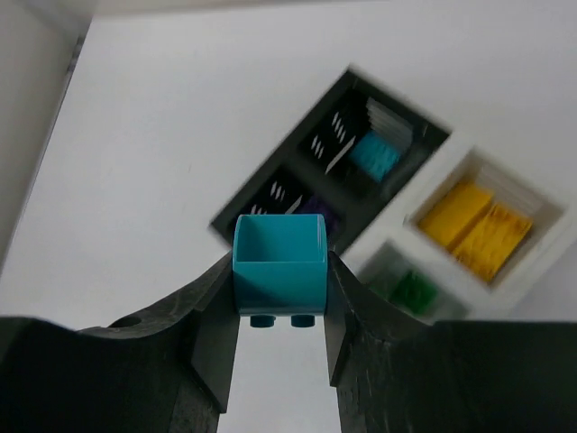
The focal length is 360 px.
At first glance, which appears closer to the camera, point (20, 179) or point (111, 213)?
point (111, 213)

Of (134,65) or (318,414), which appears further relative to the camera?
(134,65)

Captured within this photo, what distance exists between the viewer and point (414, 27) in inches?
17.30

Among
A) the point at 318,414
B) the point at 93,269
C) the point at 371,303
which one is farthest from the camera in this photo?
the point at 93,269

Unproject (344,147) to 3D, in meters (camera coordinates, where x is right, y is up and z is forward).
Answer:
(0.050, 0.069, 0.369)

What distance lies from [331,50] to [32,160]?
0.556 metres

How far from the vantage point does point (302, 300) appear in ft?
0.414

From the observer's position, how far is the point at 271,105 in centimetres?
47.6

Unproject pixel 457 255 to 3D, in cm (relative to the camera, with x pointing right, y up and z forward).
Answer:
(13.6, -3.5, 29.6)

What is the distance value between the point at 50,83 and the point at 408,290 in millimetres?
710

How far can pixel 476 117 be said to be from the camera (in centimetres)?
39.0

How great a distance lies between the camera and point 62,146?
23.05 inches

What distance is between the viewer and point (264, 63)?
0.496 metres

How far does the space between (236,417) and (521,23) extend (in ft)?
1.804

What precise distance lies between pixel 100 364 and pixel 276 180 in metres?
0.272

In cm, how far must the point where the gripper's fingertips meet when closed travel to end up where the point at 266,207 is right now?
18.3

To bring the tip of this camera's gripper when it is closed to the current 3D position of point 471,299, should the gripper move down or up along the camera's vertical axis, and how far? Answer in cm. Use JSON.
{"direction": "down", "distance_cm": 3.8}

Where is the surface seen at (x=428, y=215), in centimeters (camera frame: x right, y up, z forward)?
(11.4, -0.1, 30.5)

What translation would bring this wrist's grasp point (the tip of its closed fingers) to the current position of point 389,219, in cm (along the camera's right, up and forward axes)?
(7.6, 1.5, 11.5)

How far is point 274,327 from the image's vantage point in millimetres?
403

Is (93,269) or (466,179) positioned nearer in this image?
(466,179)

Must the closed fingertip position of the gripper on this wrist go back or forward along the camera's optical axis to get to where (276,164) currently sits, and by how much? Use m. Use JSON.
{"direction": "forward", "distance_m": 0.155}

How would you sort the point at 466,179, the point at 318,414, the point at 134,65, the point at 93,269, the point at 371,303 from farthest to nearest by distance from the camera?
the point at 134,65 → the point at 93,269 → the point at 318,414 → the point at 466,179 → the point at 371,303

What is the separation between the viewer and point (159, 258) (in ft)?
1.549

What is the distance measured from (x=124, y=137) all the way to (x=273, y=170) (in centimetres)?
35.5

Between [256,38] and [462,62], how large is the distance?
0.283 m

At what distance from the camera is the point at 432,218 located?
306 mm
